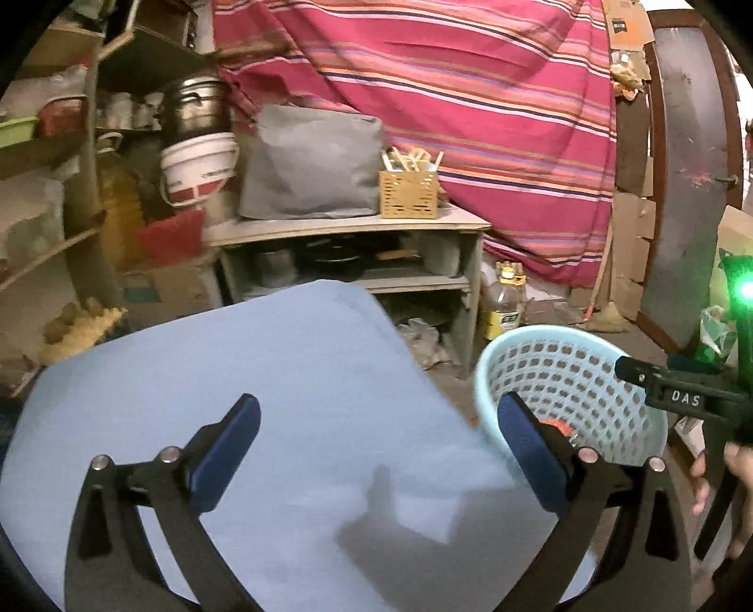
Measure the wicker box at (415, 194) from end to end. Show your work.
Real span ≈ 15.4 cm
Edges: (379, 194), (437, 195)
Span in pixels = √((437 − 379)² + (195 − 194)²) = 58 px
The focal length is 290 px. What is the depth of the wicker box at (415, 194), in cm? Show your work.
Distance from the camera = focal length × real span / span in pixels = 290 × 15.4 / 58 = 77.0 cm
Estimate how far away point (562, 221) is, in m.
1.124
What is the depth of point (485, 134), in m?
0.927
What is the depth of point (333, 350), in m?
0.368
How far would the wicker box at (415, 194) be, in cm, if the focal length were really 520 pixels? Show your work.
Distance from the camera = focal length × real span / span in pixels = 520 × 15.4 / 58 = 138.1 cm
